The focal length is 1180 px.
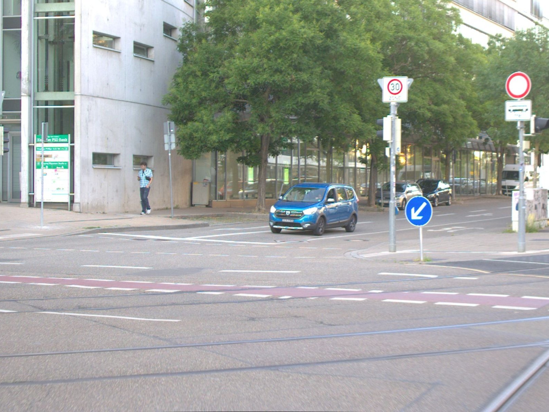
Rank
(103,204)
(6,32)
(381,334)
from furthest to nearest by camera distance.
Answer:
(6,32) > (103,204) > (381,334)

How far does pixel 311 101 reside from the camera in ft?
143

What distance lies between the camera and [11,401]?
8659 mm

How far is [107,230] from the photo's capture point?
37.4 metres

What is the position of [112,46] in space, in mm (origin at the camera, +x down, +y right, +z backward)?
(-5873, -6024, -43481)

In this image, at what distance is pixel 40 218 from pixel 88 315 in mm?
25115

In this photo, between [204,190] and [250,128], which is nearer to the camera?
[250,128]

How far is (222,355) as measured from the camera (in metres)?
11.2

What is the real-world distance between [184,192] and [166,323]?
28.7 m

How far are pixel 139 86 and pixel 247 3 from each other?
5.31m

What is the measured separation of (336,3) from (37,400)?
37.2 metres

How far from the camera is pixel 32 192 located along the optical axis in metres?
41.8

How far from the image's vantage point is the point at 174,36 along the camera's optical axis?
47.9 metres

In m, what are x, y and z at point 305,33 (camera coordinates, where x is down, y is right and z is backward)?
(-6.12, 1.13, -41.99)

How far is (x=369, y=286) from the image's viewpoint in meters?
19.2

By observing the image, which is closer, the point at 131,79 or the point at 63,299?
the point at 63,299

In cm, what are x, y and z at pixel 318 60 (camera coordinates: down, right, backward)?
(-533, 164, -4336)

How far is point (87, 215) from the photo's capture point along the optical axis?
4137 centimetres

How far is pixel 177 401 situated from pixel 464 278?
1236 centimetres

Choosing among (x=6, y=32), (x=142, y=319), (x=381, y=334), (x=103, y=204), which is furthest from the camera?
(x=6, y=32)

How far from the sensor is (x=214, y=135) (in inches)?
1737

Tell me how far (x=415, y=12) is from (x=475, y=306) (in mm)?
41809

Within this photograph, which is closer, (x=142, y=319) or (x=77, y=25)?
(x=142, y=319)
